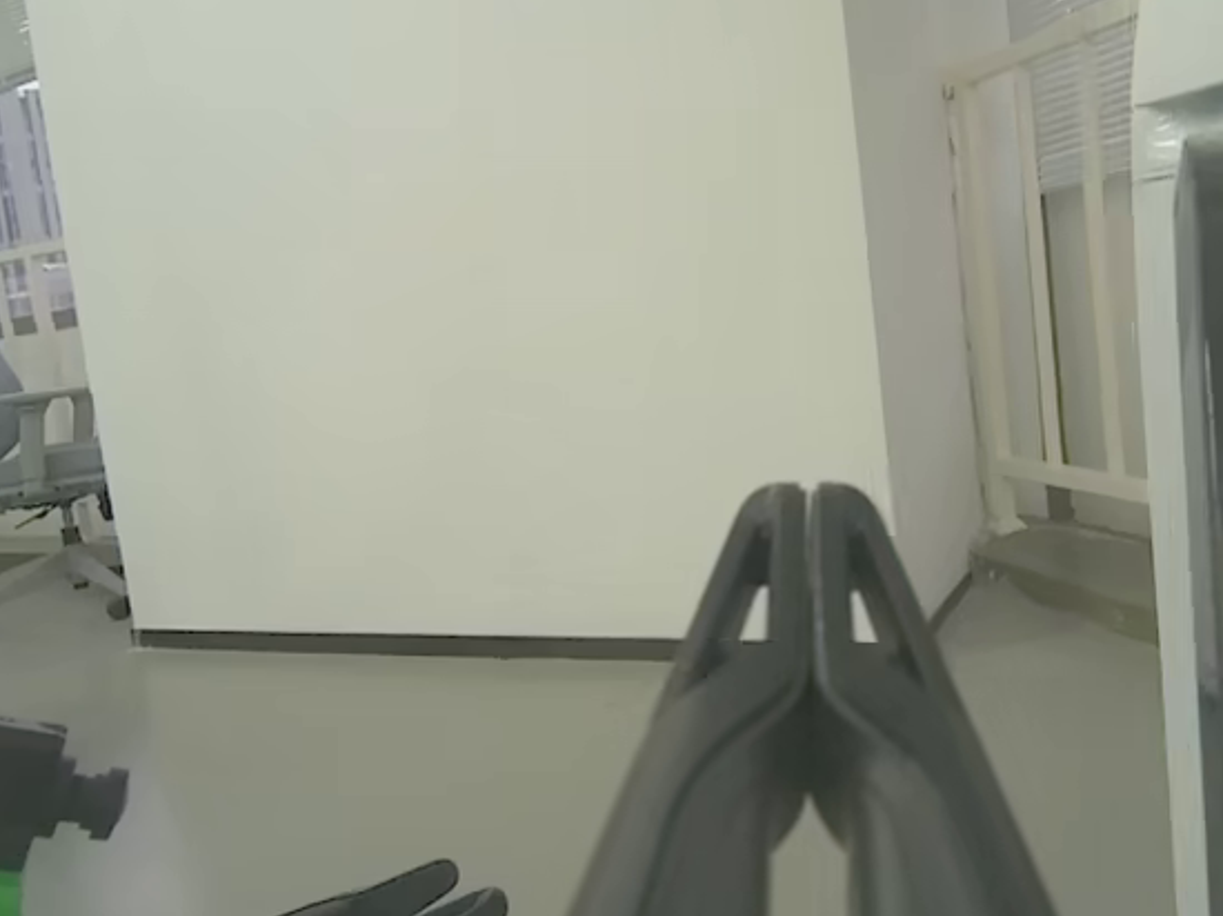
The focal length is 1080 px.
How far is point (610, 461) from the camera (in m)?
1.831
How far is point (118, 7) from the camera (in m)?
2.008
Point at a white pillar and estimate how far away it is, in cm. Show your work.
Location: (425, 98)
Endpoints: (43, 87), (932, 87)
Span in the image = 932 - 43 = 889 px
True span ~ 163.9 cm
Depth = focal length * true span / span in the image = 1080 * 163.9 / 889 = 199.1 cm
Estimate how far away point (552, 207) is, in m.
1.789
